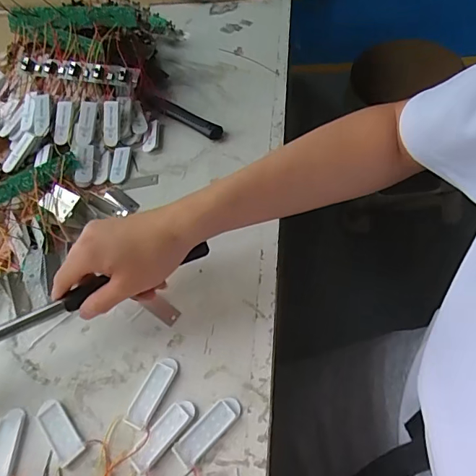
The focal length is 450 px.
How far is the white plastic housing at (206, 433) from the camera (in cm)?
35.2
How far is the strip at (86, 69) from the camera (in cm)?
59.3
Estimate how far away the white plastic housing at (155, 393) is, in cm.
37.6
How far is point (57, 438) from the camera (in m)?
0.363
